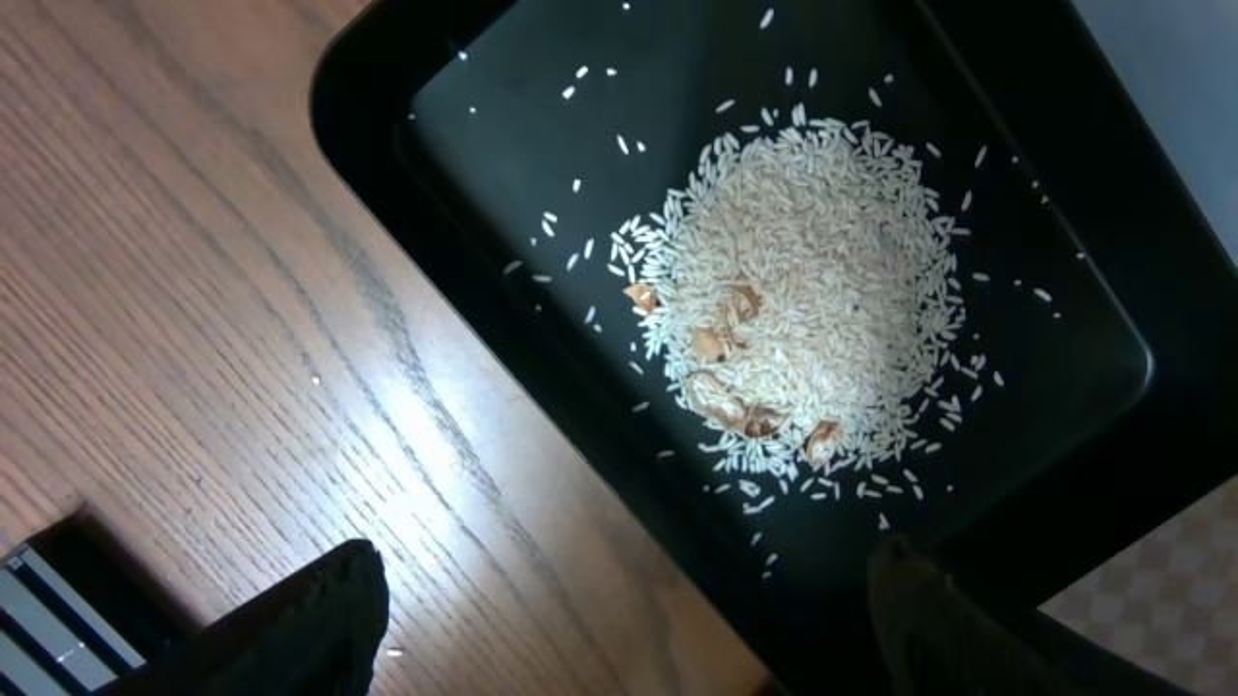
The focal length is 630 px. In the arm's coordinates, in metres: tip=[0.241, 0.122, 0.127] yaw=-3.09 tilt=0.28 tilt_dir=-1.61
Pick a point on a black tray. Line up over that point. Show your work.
Black tray: pixel (1072, 464)
Going straight down, the gripper lands at: (611, 376)
Offset right in the picture ≈ 0.173 m
Offset up in the picture ≈ -0.032 m
Picture right, in the arm's axes = (cos(yaw), sin(yaw)) = (cos(-3.09), sin(-3.09)) = (-0.999, -0.052)
Picture up, in the arm's axes = (-sin(yaw), cos(yaw)) = (0.052, -0.999)
Move = offset right × picture right + offset up × picture up = 0.173 × (-0.999, -0.052) + (-0.032) × (0.052, -0.999) = (-0.174, 0.023) m
New position = tip + move = (0.241, 0.122) + (-0.174, 0.023) = (0.067, 0.145) m
Length of the move = √((-0.174)² + 0.023²) = 0.176 m
Lined up to begin with (within 0.02 m)? 0.176 ≥ 0.02, so no
